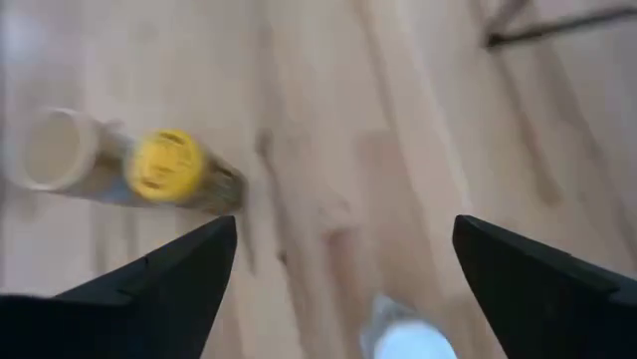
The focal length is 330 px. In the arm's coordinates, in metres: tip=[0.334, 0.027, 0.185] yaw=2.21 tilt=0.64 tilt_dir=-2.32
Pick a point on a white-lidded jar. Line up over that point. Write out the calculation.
White-lidded jar: at (399, 334)
Going straight down, the gripper lands at: (358, 255)
Error right in the picture ~ 0.024 m
Error up in the picture ~ -0.046 m
Picture right, in the arm's axes = (cos(yaw), sin(yaw)) = (cos(2.21), sin(2.21)) = (-0.597, 0.803)
Picture up, in the arm's axes = (-sin(yaw), cos(yaw)) = (-0.803, -0.597)
Move = error right * picture right + error up * picture up = 0.024 * (-0.597, 0.803) + (-0.046) * (-0.803, -0.597) = (0.023, 0.047) m
Goal = tip + move = (0.334, 0.027) + (0.023, 0.047) = (0.357, 0.074) m
Length of the move = sqrt(0.023**2 + 0.047**2) = 0.052 m
Lined up to begin with (within 0.02 m)? 0.052 >= 0.02, so no
